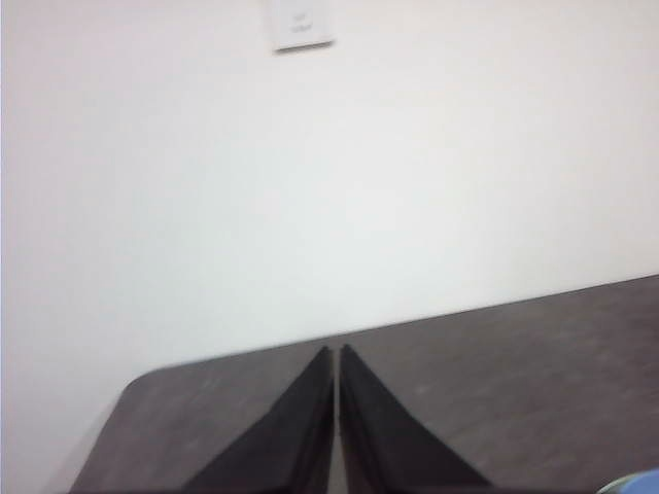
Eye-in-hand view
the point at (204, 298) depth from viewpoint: 743 mm.
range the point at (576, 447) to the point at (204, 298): 541 mm.
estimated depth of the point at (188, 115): 676 mm.
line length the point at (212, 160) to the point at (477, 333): 489 mm.
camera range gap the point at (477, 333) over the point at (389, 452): 668 mm.
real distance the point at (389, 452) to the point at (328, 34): 695 mm.
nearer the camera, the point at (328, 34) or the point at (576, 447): The point at (576, 447).
